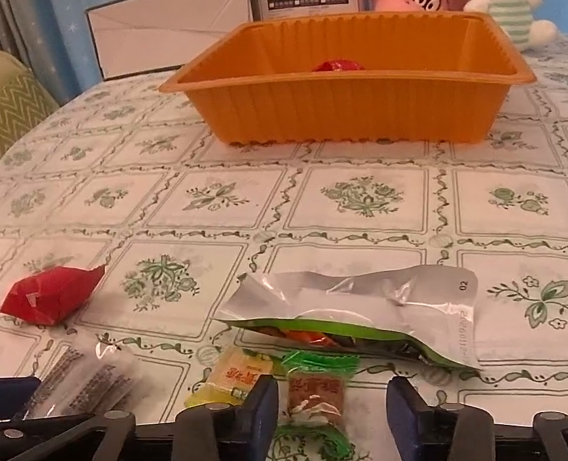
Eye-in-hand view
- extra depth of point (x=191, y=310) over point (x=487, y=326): 4.3 cm
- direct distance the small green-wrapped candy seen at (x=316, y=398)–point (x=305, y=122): 23.2 cm
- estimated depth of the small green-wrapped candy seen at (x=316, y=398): 15.5 cm
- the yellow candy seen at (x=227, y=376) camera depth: 17.2 cm
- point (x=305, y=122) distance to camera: 34.0 cm
